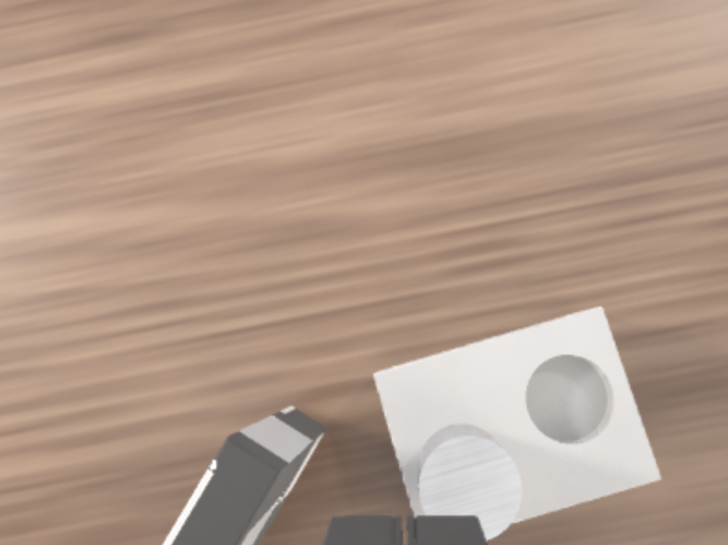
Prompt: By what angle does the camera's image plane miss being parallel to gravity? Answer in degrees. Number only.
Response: 83

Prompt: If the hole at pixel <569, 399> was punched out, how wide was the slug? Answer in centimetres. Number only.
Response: 2.9

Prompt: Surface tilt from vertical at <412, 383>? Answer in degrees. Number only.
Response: 90

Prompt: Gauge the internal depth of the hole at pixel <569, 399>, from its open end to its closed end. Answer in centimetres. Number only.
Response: 0.9

